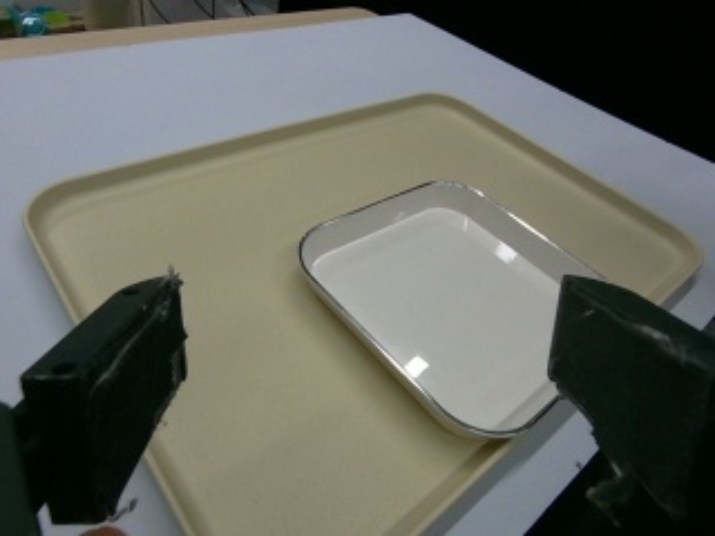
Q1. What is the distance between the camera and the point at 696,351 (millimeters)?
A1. Its depth is about 69 mm.

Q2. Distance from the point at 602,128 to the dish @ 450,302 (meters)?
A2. The distance is about 0.34 m.

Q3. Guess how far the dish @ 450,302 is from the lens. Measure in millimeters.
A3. Approximately 288 mm.

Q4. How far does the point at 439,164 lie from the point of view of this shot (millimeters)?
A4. Depth: 398 mm.

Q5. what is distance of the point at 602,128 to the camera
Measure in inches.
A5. 20 in from the camera.

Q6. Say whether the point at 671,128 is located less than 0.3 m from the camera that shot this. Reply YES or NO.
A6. NO

